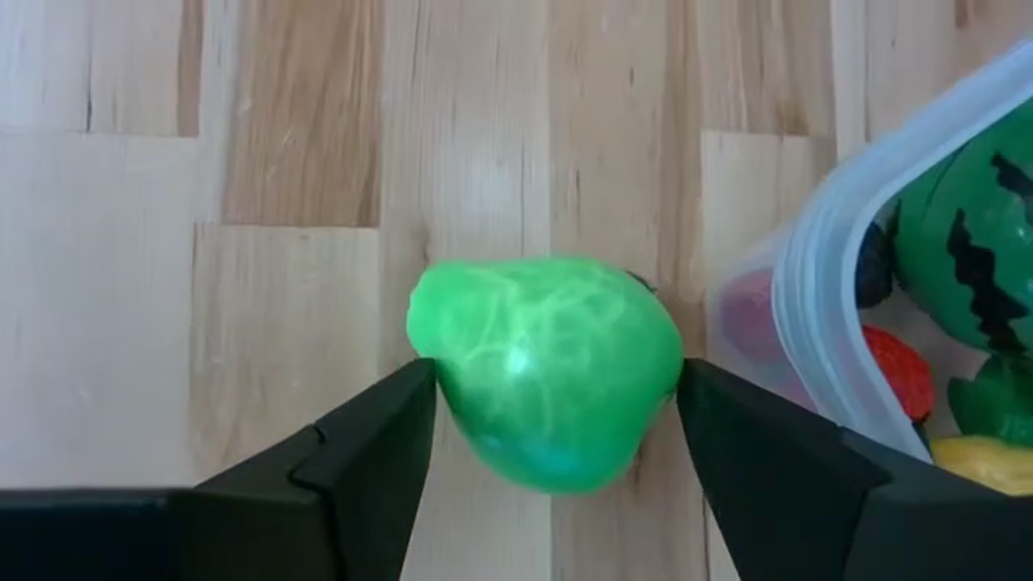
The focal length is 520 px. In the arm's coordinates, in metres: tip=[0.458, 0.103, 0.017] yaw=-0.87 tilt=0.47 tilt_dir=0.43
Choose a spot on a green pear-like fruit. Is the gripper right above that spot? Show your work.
Green pear-like fruit: pixel (546, 331)
Where the gripper would land: (569, 386)
Gap right in the image: about -0.007 m
Gap up in the image: about 0.011 m
Image right, in the arm's axes = (cos(yaw), sin(yaw)) = (cos(-0.87), sin(-0.87)) = (0.645, -0.764)
Image up, in the arm's axes = (-sin(yaw), cos(yaw)) = (0.764, 0.645)
Move = gap right * image right + gap up * image up = -0.007 * (0.645, -0.764) + 0.011 * (0.764, 0.645) = (0.004, 0.012) m
Goal = tip + move = (0.458, 0.103) + (0.004, 0.012) = (0.462, 0.115) m
Length of the move = sqrt(0.004^2 + 0.012^2) = 0.013 m
Lined up (within 0.02 m)? 0.013 < 0.02, so yes
